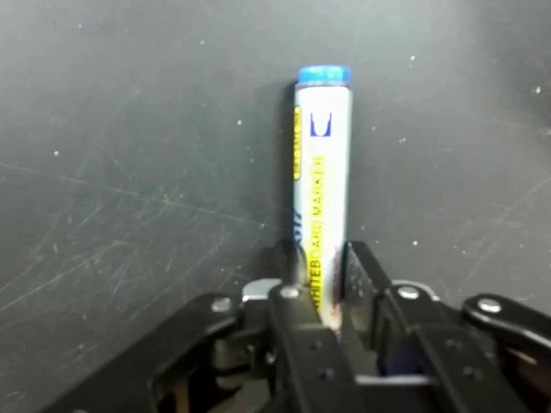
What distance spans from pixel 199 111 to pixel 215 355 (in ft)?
0.29

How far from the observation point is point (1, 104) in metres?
0.16

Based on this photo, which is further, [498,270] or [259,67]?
[498,270]

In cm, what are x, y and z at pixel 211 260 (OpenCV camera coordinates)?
(-2.4, 2.0, 17.8)

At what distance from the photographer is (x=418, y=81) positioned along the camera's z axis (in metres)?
0.18

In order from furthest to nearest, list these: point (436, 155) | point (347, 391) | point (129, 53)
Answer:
1. point (436, 155)
2. point (129, 53)
3. point (347, 391)

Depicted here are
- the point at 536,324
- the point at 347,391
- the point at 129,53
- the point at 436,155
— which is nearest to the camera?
the point at 347,391

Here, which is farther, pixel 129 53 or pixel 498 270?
pixel 498 270

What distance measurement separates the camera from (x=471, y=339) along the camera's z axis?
0.342 ft

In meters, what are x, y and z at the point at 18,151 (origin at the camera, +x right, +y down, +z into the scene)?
(-0.089, -0.019, 0.161)

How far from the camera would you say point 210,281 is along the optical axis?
0.587 ft

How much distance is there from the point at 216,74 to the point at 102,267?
0.264 ft

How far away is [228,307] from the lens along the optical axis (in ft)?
0.39

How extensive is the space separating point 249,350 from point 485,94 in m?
0.13

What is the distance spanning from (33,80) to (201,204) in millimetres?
71

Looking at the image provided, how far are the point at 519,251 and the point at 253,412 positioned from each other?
12.3cm

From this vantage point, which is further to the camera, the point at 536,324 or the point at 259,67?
the point at 259,67

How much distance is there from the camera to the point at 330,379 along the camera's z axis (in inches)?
3.45

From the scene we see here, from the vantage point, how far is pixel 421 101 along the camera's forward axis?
0.18 m

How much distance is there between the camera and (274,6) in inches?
6.61

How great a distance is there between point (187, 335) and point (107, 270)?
0.08 metres

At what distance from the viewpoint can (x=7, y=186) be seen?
162 mm

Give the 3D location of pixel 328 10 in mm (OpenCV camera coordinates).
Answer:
(18, -68, 171)
